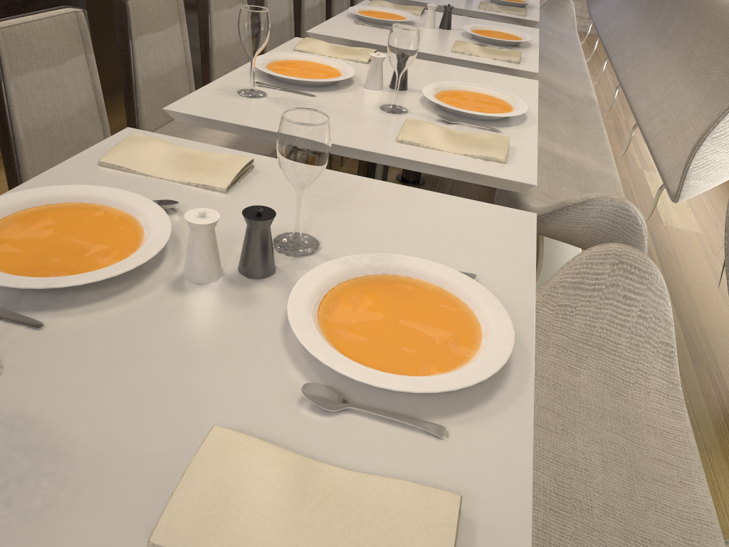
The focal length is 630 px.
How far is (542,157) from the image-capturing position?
2365 millimetres

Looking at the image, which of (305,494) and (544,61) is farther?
(544,61)

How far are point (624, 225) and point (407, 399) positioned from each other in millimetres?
1116

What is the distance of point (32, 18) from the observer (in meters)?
1.63

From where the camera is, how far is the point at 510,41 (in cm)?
275

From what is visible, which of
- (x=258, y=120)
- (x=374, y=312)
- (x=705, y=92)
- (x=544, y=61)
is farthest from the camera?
(x=544, y=61)

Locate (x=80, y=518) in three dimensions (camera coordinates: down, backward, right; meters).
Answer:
(0.26, -0.60, -0.27)

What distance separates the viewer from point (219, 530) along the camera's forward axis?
1.92 feet

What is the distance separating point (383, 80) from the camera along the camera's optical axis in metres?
2.06

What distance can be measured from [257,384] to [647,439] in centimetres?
84

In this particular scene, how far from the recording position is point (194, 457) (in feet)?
2.11

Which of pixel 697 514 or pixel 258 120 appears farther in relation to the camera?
pixel 258 120

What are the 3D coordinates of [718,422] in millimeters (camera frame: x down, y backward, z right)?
(542, -1955, 1098)

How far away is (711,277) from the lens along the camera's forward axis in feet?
9.06

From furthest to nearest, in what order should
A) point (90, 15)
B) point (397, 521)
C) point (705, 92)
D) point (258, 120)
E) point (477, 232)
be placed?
point (90, 15)
point (705, 92)
point (258, 120)
point (477, 232)
point (397, 521)

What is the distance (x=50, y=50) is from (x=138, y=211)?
0.91 metres

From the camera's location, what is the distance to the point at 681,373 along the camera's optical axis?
214cm

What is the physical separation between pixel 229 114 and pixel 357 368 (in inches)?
39.9

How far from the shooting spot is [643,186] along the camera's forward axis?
11.8 feet

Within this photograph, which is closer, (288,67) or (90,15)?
(288,67)

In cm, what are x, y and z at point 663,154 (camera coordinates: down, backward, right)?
(-31, -212, 101)

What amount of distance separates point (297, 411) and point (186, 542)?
0.21 metres

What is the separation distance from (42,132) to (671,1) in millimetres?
2961
